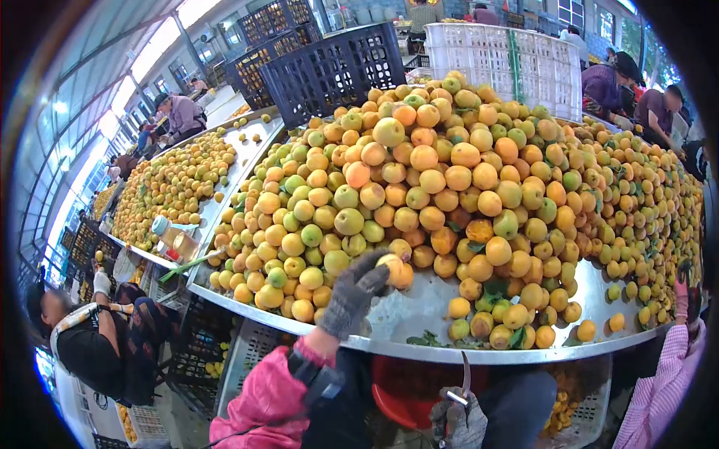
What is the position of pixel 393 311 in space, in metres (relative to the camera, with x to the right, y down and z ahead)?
(0.052, 0.147, 0.452)

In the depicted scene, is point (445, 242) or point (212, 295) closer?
point (445, 242)

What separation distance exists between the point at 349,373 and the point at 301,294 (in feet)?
0.629

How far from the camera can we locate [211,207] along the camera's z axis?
0.791 m

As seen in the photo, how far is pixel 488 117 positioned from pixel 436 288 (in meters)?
0.390

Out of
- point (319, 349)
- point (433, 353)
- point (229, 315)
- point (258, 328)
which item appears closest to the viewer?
point (319, 349)

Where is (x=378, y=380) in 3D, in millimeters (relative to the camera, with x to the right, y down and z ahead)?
(26, 371, 526)

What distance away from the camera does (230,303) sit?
470 millimetres

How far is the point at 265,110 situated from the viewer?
3.744 ft

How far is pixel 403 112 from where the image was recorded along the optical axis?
39.5 centimetres

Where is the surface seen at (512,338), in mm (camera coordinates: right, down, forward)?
(255, 175, 321)

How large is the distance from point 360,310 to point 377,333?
0.547 ft

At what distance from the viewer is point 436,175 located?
0.390 m

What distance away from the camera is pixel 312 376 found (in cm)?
27.0

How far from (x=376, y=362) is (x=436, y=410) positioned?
328 mm

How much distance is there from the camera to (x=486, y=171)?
14.28 inches

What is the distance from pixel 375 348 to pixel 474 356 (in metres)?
0.170

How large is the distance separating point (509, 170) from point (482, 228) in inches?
5.30

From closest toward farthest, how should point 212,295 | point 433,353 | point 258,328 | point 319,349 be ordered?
point 319,349 → point 433,353 → point 212,295 → point 258,328

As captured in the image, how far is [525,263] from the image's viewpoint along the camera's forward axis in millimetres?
340

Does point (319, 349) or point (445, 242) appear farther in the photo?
point (445, 242)

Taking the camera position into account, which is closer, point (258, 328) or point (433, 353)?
point (433, 353)

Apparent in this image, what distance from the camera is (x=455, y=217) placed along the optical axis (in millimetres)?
420
